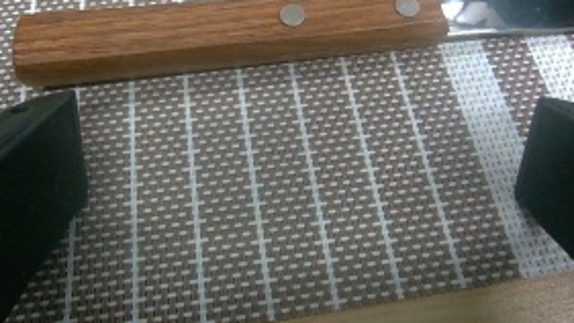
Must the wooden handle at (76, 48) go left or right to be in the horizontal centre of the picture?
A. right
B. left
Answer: A
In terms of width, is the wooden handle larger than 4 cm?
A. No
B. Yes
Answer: A
